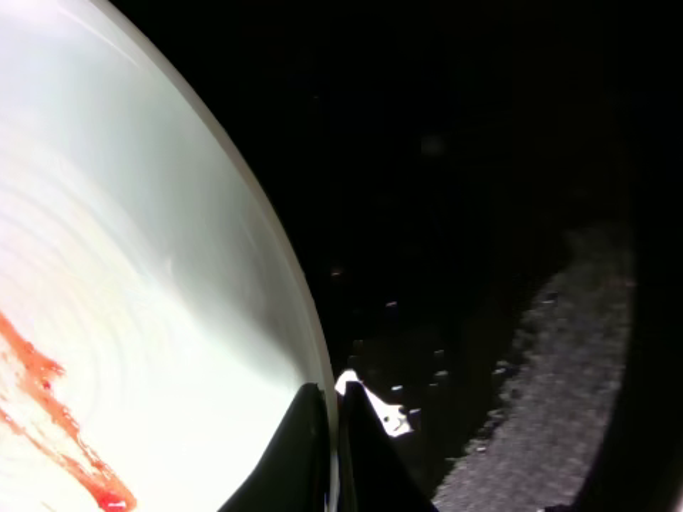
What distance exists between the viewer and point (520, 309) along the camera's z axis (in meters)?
0.108

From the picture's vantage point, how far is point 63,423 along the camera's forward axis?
122 millimetres

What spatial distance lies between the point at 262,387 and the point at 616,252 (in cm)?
8.7

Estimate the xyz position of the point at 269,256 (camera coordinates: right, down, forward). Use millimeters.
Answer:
(-16, 0, 103)

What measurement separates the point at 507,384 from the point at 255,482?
7.6 cm

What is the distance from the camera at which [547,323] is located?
0.356 feet

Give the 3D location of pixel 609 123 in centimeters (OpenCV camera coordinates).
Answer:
(5.3, -2.6, 9.3)

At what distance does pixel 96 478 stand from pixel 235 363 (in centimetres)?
6.0

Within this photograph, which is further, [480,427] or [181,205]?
[480,427]

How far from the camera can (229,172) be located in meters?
0.098

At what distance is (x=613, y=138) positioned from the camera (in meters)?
0.094

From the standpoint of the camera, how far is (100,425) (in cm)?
12.1

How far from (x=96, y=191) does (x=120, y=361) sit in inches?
1.73

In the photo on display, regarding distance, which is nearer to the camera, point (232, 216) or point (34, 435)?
point (232, 216)

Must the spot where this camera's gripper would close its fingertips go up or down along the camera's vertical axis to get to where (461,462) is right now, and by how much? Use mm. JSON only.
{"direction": "down", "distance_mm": 21}

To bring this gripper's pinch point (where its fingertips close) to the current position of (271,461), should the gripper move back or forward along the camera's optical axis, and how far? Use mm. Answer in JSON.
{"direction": "back", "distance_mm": 31}

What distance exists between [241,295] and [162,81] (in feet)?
0.159

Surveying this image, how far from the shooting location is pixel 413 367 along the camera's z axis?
0.115 meters

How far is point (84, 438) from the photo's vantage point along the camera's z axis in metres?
0.123

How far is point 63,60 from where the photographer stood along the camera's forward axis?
90 millimetres

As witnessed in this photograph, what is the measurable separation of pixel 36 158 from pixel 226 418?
0.076 meters

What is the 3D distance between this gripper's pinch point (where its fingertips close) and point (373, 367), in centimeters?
2.5

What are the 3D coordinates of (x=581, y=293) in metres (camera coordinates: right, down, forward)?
(0.054, 0.009, 0.106)

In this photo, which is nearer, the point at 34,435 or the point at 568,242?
the point at 568,242

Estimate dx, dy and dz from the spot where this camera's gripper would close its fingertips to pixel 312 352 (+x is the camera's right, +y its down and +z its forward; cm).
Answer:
(-0.4, -1.1, 1.7)
